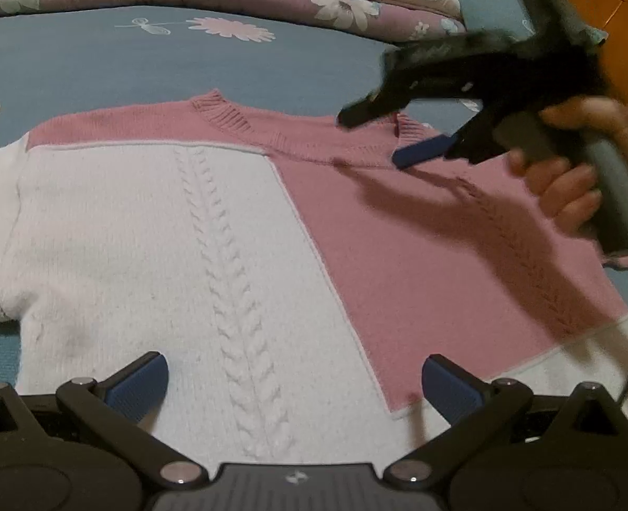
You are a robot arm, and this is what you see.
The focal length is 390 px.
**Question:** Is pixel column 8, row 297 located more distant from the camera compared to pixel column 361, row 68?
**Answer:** no

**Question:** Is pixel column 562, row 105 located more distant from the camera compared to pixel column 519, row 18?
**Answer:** no

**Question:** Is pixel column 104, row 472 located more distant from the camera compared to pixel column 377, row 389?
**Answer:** no

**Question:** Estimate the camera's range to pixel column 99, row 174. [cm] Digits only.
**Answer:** 20.7

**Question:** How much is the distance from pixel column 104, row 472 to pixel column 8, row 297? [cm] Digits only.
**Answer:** 12.5

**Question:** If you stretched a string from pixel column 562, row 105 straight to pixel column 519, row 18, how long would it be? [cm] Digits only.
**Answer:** 93.0

